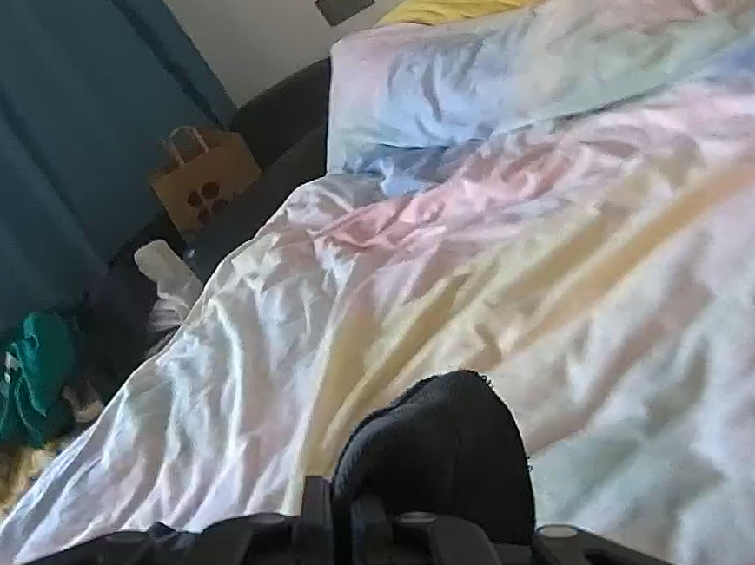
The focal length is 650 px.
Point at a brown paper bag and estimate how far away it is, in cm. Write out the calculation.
Location: (198, 186)
Opposite edges: (161, 201), (238, 134)
Size in the image = sqrt((238 - 161)**2 + (201 - 134)**2) = 102 px
Physical size ~ 30.1 cm
Depth = focal length * physical size / size in the image = 650 * 30.1 / 102 = 191.8 cm
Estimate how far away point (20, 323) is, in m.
1.778
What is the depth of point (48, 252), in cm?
183.6
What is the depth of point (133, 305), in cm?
149.4
